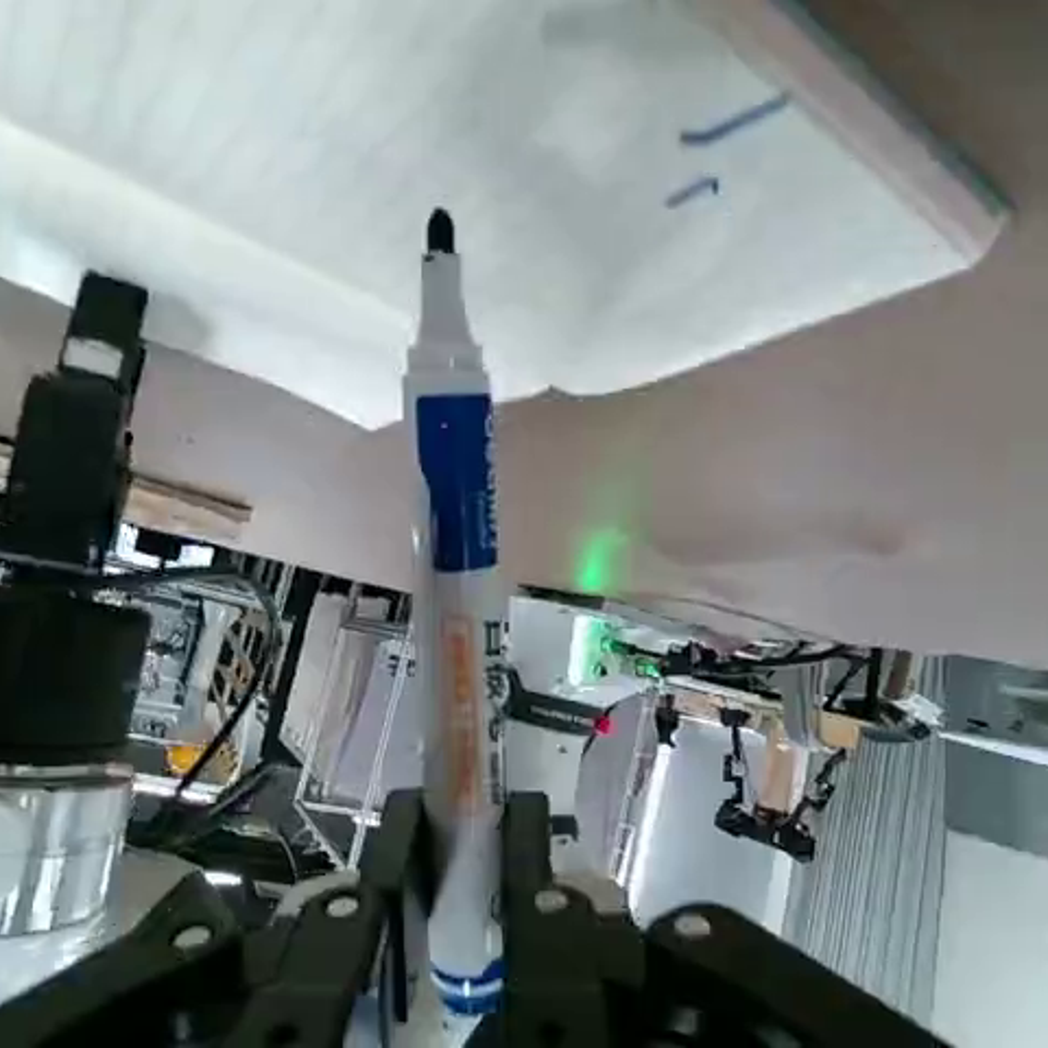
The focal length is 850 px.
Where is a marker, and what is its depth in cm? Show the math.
Location: (461, 599)
Opposite edges: (412, 613), (504, 610)
Apparent size = sqrt((504 - 412)^2 + (613 - 610)^2) = 92 px
Actual size: about 1.5 cm
Depth = focal length * actual size / apparent size = 850 * 1.5 / 92 = 13.9 cm
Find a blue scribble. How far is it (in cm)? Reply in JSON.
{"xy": [776, 103], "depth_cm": 13.2}
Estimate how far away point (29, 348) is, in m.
0.429
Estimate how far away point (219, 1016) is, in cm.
8.1
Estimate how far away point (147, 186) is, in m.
0.205
